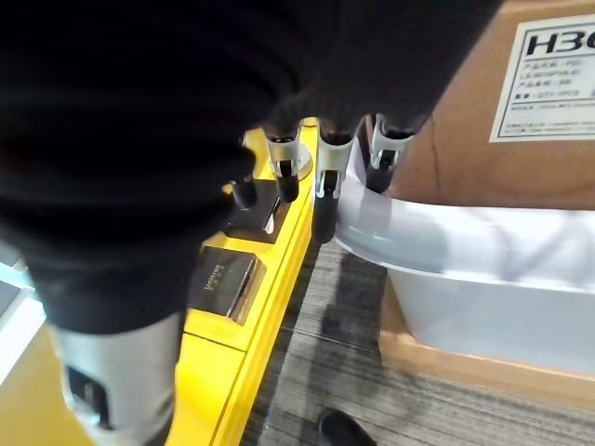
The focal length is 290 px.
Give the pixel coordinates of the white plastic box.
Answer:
[465, 252]

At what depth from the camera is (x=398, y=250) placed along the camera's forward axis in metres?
0.15

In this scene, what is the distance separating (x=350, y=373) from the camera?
1.914 feet

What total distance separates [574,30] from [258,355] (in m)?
0.42

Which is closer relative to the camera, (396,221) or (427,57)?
(427,57)

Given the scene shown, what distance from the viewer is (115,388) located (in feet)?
0.20

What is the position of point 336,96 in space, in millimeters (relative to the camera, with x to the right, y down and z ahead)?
(14, -38, 79)

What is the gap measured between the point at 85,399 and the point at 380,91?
0.328ft

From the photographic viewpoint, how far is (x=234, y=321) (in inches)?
15.88

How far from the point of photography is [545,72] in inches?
5.50

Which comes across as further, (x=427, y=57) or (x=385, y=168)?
(x=385, y=168)

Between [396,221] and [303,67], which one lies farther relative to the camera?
[396,221]

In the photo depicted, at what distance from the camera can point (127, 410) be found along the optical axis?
0.07 m

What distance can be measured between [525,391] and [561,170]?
454 millimetres

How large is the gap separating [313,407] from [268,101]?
0.63 metres

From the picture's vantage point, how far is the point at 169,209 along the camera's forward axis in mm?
53

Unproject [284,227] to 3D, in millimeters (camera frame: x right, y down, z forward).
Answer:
(2, -18, 478)

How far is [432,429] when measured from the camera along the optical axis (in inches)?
20.09
